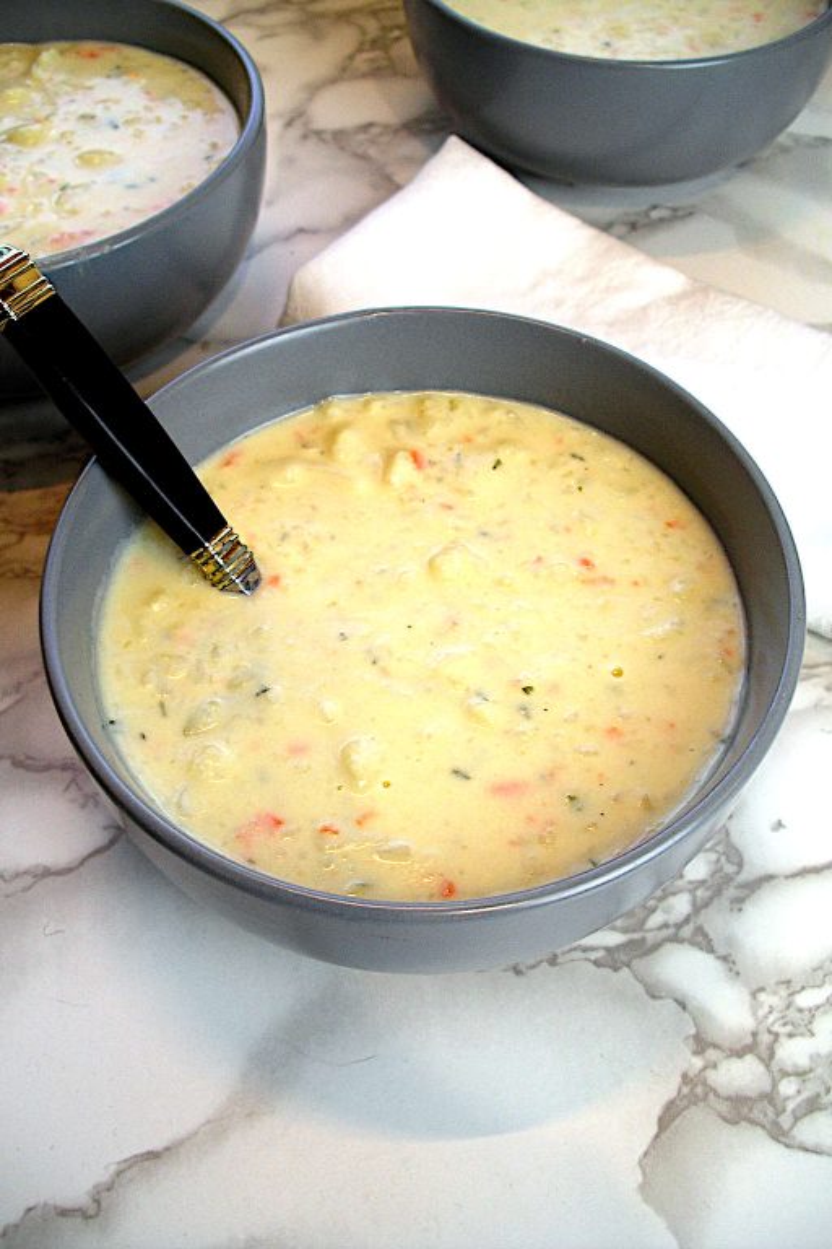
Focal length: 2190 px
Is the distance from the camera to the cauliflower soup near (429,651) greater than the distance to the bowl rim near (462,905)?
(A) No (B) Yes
(B)
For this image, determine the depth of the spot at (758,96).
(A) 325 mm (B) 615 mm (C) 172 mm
(B)
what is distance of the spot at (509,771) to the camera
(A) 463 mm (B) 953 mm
(A)
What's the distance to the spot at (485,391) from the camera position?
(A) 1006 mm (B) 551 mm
(B)
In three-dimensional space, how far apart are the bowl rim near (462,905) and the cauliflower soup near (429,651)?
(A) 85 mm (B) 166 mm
(A)
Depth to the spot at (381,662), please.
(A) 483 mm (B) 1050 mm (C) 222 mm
(A)
